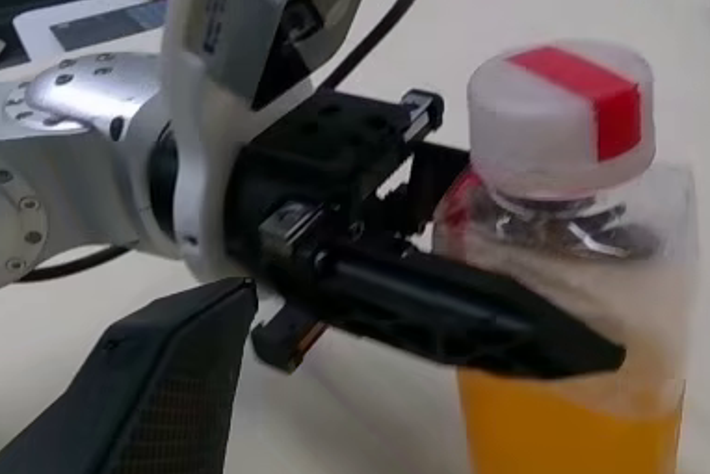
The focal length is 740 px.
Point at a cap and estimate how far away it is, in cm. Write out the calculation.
Location: (562, 123)
Opposite edges: (471, 124), (651, 114)
Span in pixels = sqrt((651 - 471)^2 + (124 - 114)^2) = 180 px
Real span: about 3.5 cm
Distance = focal length * real span / span in pixels = 740 * 3.5 / 180 = 14.4 cm
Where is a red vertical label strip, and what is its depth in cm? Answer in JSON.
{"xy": [612, 95], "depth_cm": 13.7}
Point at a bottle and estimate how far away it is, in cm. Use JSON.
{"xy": [562, 203], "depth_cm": 14.9}
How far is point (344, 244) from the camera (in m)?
0.18
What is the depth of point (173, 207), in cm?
19.7
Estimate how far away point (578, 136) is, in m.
0.14
